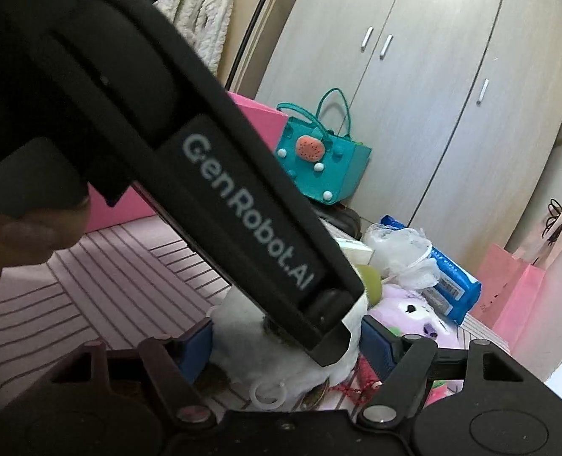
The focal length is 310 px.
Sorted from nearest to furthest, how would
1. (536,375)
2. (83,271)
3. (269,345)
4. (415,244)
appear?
1. (269,345)
2. (83,271)
3. (415,244)
4. (536,375)

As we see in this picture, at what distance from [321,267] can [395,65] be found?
1093mm

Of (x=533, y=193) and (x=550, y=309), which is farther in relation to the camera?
(x=533, y=193)

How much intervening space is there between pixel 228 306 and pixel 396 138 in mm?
1000

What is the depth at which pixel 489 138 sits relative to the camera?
846 mm

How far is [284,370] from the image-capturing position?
4.47 inches

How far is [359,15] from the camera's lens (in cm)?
91.3

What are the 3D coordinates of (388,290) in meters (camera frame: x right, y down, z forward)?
(0.088, 0.050, 0.243)

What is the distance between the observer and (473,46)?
2.579ft

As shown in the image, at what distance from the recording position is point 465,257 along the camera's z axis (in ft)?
3.169

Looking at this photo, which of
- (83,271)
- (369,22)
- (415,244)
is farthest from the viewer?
(369,22)

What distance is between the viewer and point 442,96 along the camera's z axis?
2.888 feet

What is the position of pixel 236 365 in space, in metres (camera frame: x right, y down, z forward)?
(-0.018, 0.056, 0.119)

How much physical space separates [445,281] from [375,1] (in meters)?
1.071

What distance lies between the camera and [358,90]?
98.8 cm

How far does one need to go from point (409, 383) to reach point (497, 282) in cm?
82.7

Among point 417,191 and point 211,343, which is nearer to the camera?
point 211,343

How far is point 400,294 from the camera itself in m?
0.238

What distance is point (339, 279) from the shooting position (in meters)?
0.061

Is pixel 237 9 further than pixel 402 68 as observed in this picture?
Yes

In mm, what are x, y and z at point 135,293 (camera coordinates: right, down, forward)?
(-90, 39, 176)

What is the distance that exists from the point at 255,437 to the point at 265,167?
0.047 m

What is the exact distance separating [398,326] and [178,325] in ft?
0.459
